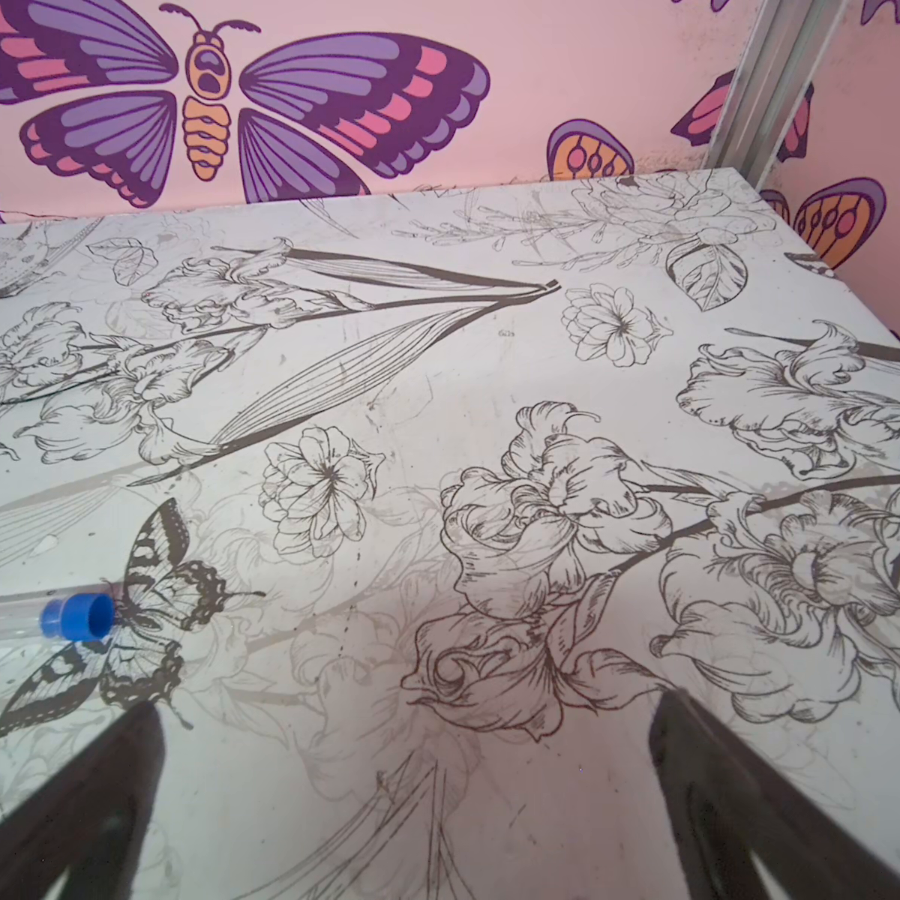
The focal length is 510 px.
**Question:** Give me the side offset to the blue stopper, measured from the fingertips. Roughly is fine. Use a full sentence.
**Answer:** With respect to the gripper tips, the lateral displacement of the blue stopper is 12 centimetres to the left.

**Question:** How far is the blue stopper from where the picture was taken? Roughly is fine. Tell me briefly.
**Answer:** The depth of the blue stopper is 18 centimetres.

